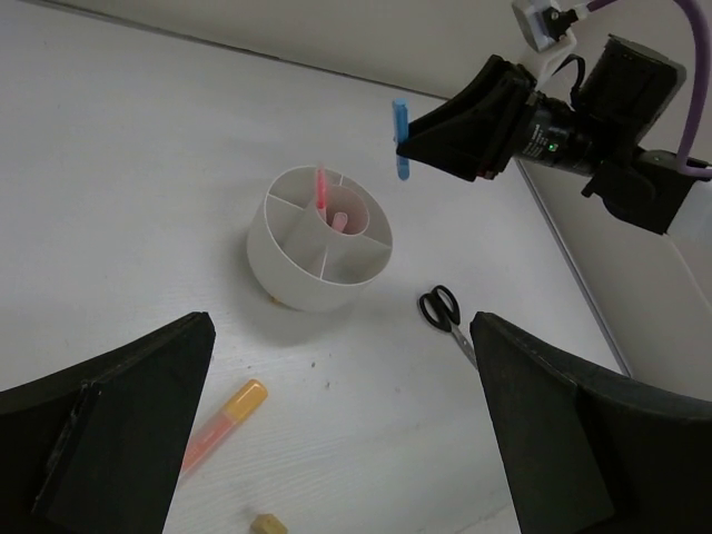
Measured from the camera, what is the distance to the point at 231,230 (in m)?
0.505

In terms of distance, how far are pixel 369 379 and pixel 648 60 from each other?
1.311ft

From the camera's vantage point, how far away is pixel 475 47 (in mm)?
809

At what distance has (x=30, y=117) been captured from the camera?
45.1cm

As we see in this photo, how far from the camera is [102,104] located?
1.636 ft

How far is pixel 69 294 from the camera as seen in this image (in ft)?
1.290

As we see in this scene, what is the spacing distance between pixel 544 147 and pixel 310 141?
34.4 cm

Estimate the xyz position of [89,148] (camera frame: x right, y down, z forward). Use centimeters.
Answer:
(-29.2, -13.5, 46.7)

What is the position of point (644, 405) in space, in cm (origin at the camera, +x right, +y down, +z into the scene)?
(4.5, 2.1, 6.9)

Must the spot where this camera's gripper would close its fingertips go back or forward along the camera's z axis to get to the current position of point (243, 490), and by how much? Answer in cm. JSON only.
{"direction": "forward", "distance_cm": 23.9}

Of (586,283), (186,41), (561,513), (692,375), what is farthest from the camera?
(586,283)

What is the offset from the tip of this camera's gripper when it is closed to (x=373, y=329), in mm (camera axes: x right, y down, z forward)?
(23, 54, 387)

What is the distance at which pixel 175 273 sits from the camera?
0.450m

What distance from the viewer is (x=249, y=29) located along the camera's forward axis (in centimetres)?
65.0

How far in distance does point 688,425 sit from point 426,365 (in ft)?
1.672

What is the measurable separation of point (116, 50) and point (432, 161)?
0.432m

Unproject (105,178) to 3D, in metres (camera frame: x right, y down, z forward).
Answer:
(-0.271, -0.101, 0.460)

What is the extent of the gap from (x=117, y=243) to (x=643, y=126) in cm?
50.3

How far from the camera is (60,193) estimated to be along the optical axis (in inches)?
16.92

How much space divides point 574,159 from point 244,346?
0.376 metres

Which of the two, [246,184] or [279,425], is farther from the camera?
[246,184]

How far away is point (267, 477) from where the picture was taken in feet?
1.322

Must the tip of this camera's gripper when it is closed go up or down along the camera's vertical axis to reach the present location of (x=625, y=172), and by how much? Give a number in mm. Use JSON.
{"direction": "up", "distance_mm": 106}

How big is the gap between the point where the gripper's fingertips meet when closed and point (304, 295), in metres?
0.302

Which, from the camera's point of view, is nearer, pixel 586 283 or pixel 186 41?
pixel 186 41

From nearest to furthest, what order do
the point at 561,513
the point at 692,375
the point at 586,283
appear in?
1. the point at 561,513
2. the point at 692,375
3. the point at 586,283

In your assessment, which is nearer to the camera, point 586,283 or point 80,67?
point 80,67
